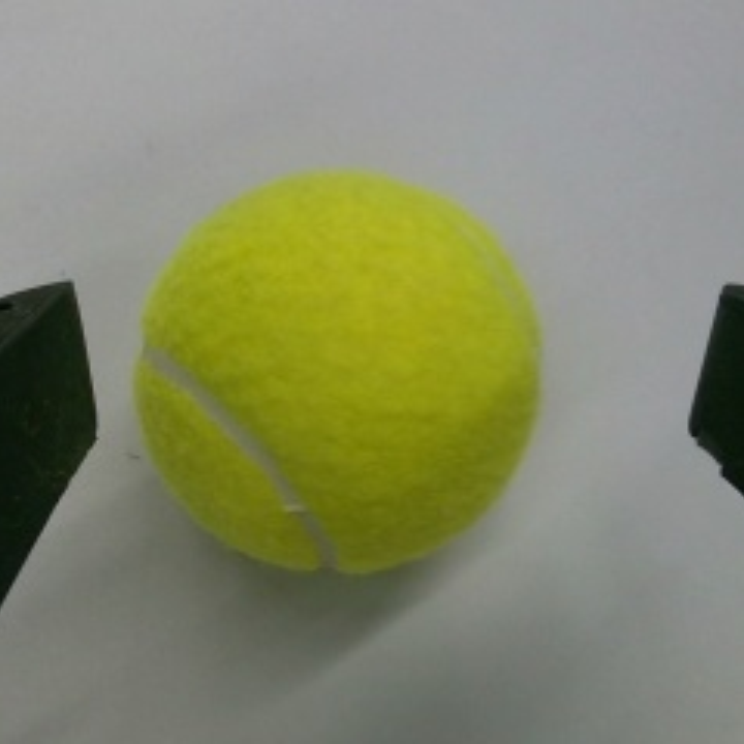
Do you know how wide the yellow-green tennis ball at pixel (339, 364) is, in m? 0.056 m.
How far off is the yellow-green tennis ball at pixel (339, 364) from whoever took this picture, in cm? 8.3 cm.
